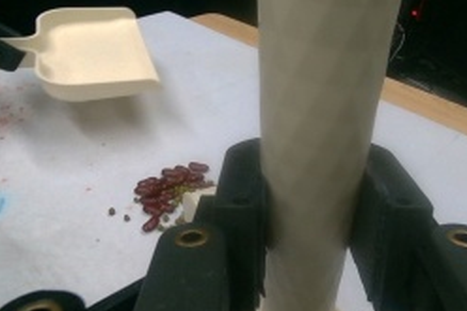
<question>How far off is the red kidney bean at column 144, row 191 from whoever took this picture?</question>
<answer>329 mm</answer>
